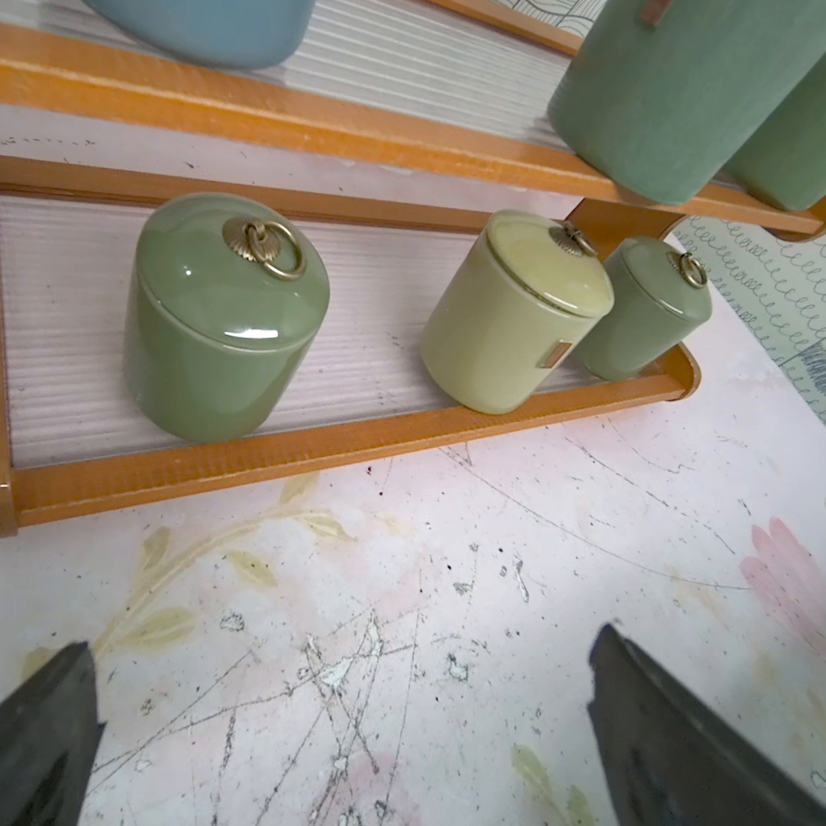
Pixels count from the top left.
If a zoomed-in crop is centered on the sage green canister at pixel (228, 290) and I want it on the bottom green canister at pixel (660, 281) instead, which way do I slide the crop, right or left?
Right.
Suppose a leash fixed at the camera lets a toy go as far as the sage green canister at pixel (228, 290) at most. Could the toy get to the bottom green canister at pixel (660, 281)?
No.
If the sage green canister at pixel (228, 290) is struck on the side facing away from the bottom green canister at pixel (660, 281), which way does it get knocked from the camera's view, left or right?
Right.
